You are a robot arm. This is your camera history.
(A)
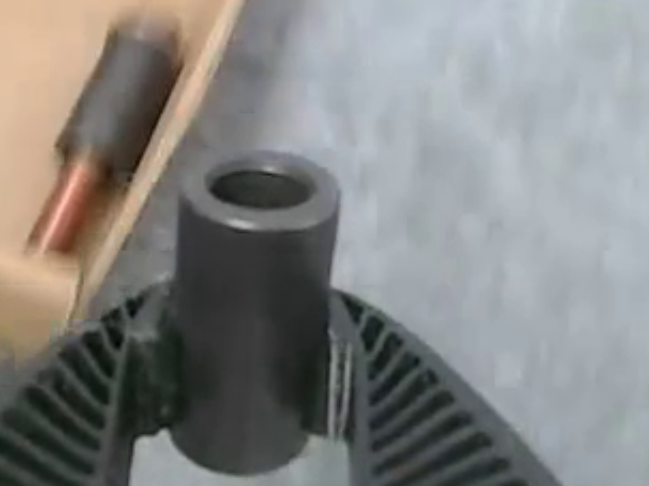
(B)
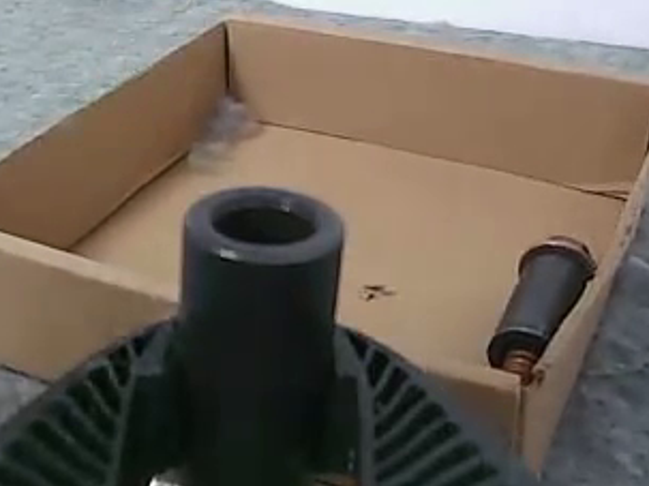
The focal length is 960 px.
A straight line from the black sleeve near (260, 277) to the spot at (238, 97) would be 24.6 cm long.
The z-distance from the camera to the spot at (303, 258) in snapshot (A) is 10.9 cm.
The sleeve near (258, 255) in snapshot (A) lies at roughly 10.7 cm from the camera.
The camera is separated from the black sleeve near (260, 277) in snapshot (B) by 10.5 cm.
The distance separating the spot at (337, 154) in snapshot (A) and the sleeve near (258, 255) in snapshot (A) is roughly 15.0 cm.
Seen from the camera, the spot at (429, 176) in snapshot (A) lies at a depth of 26.1 cm.
